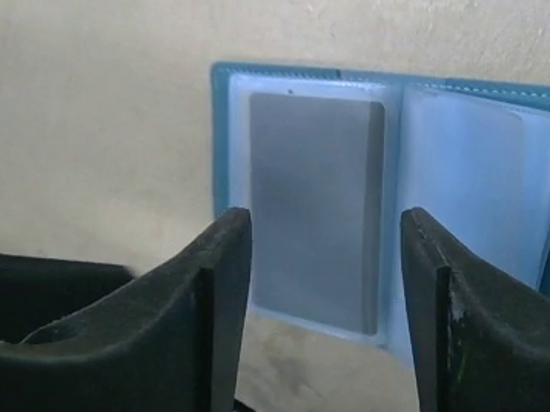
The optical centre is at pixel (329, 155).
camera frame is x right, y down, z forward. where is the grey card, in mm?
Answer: -4, -3, 215
